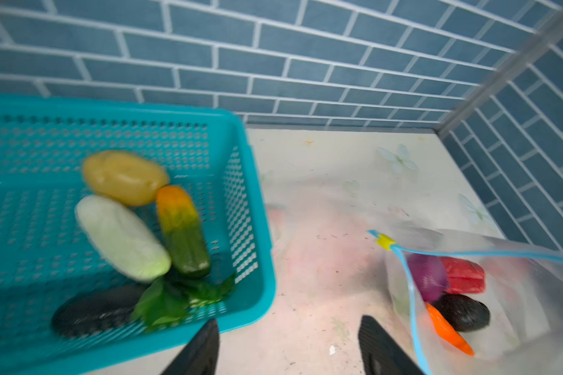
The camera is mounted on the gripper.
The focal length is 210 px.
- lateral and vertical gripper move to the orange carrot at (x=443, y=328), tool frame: right: 22.9 cm; down: 20.0 cm
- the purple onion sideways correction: right: 20.6 cm
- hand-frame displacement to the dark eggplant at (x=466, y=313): right: 28.6 cm; down: 20.5 cm; forward: 16.1 cm
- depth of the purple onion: 30.8 cm
